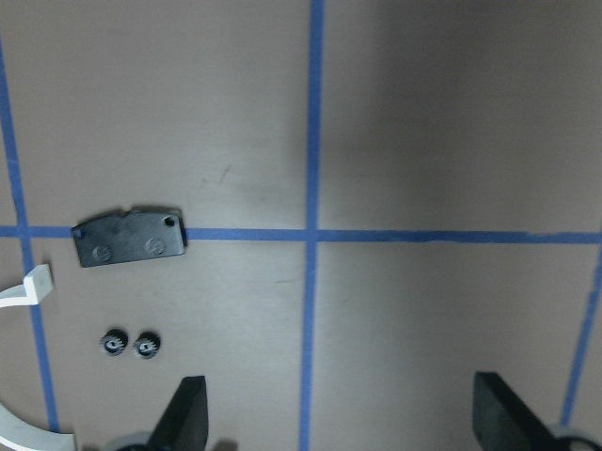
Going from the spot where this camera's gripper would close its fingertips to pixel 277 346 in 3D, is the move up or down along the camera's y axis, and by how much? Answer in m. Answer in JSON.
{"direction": "down", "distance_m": 0.049}

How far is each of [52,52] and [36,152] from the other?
79 mm

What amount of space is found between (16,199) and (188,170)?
147 mm

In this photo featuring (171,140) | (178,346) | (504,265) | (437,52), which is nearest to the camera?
(437,52)

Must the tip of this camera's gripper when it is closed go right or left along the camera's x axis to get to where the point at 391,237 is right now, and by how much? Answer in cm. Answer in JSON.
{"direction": "right", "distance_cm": 6.0}

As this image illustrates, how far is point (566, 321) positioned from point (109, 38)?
0.435 metres

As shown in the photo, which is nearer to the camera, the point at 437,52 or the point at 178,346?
the point at 437,52

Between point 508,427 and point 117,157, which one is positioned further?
point 117,157

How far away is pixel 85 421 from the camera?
419 mm

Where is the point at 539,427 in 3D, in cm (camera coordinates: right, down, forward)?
(6.0, 5.1, 11.1)

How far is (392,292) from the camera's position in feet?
1.222

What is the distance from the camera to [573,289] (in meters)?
0.367

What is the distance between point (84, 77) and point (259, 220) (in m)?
0.171

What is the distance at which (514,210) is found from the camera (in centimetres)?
35.0

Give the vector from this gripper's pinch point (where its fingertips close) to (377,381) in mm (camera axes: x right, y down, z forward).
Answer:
(55, 84, 237)

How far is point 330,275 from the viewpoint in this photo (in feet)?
1.213

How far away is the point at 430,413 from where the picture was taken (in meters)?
0.406

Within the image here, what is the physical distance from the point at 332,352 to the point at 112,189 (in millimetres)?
234

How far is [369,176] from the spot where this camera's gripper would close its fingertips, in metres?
0.213

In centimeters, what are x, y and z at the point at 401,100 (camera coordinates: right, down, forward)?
(7.3, -9.6, 32.8)

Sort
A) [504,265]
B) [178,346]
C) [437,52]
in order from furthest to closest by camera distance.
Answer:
[178,346] → [504,265] → [437,52]

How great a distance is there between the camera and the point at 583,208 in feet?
1.140

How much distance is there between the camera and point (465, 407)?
40.3 centimetres

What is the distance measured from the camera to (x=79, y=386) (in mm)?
408

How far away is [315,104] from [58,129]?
20.2cm

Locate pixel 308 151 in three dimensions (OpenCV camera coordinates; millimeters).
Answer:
(4, -59, 341)

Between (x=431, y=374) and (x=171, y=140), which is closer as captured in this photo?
(x=171, y=140)
